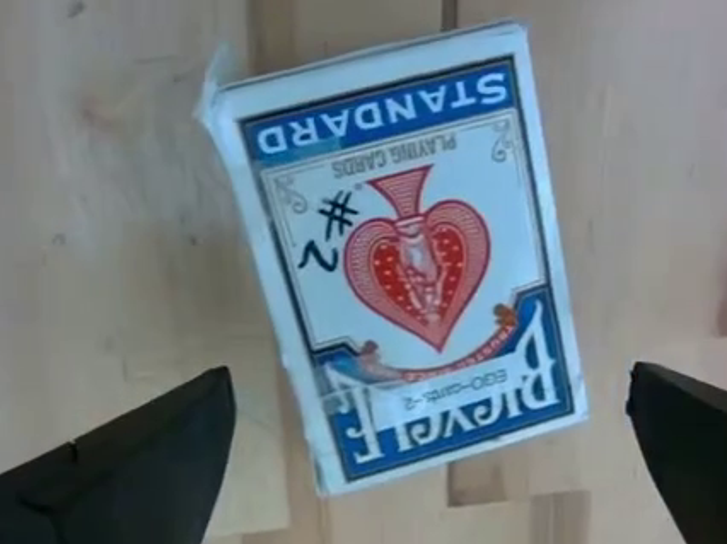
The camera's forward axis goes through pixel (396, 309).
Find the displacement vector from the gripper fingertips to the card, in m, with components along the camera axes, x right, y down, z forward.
(-0.013, -0.051, 0.007)
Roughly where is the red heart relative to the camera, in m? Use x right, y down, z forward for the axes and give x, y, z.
(0.005, -0.009, 0.123)
